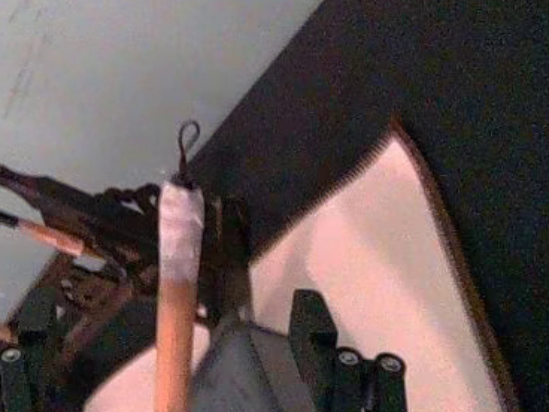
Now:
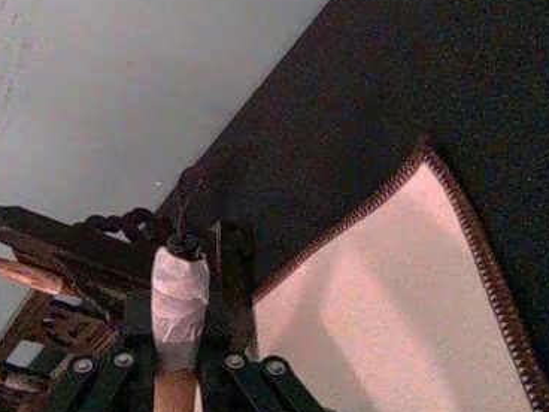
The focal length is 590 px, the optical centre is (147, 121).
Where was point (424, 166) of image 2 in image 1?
[395, 141]
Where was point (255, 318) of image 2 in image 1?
[251, 281]
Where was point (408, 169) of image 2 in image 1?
[381, 143]
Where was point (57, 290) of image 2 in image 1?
[79, 250]
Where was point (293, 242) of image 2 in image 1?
[284, 213]
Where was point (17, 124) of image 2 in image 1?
[36, 112]
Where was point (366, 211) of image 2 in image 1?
[346, 181]
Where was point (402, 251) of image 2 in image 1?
[373, 212]
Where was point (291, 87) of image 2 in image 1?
[286, 79]
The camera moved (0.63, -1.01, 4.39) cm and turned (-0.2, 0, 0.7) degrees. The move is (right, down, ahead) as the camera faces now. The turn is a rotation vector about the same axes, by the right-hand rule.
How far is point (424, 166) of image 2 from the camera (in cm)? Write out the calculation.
In image 1: (395, 141)
Lens distortion: small
With the camera's turn undone = (395, 141) rotated by (0.2, 0, -0.7) degrees = (395, 136)
Parallax in y = 136 - 166 = -30 px
Pixels from centre = 136 - 121 = 15 px
Depth = (focal length * move down - pixels from centre * move ahead) / parallax = (590 * (-1.01) - 15 * 4.39) / (-30) = (-595.9 - 65.85) / (-30) = -661.75 / (-30) = 22.1 cm
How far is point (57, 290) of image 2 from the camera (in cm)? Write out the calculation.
In image 1: (79, 250)
Lens distortion: small
With the camera's turn undone = (79, 250) rotated by (0.2, 0, -0.7) degrees = (81, 249)
Parallax in y = 249 - 290 = -41 px
Pixels from centre = 249 - 121 = 128 px
Depth = (focal length * move down - pixels from centre * move ahead) / parallax = (590 * (-1.01) - 128 * 4.39) / (-41) = (-595.9 - 561.92) / (-41) = -1157.82 / (-41) = 28.2 cm
